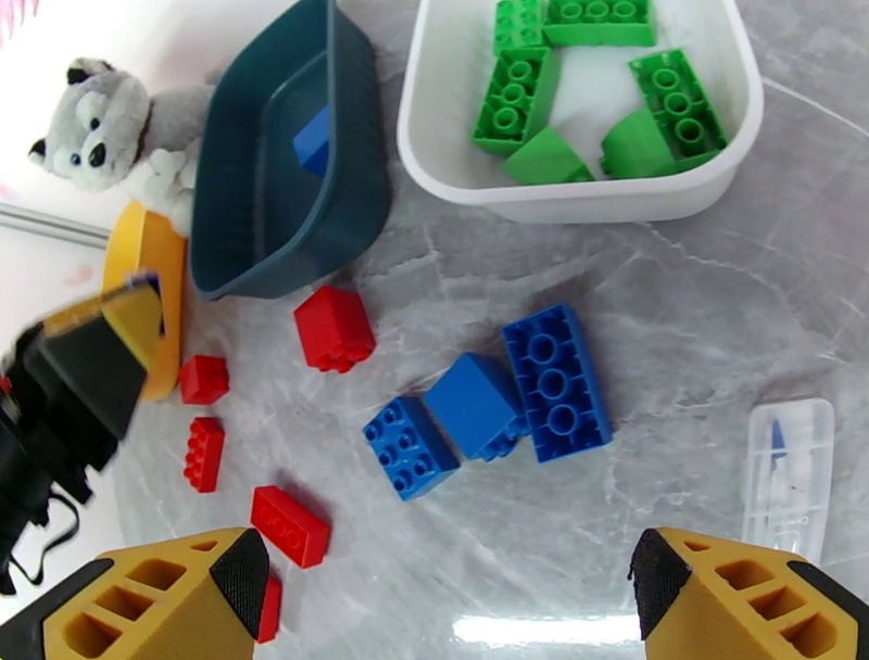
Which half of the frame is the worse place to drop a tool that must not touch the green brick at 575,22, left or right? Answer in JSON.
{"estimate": "right"}
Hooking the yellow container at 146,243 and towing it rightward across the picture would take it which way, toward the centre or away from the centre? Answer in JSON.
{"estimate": "toward the centre"}
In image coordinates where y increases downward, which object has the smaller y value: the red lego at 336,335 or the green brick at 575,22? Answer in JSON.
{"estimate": "the green brick"}
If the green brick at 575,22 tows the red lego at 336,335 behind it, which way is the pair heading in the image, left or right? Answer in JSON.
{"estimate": "right"}
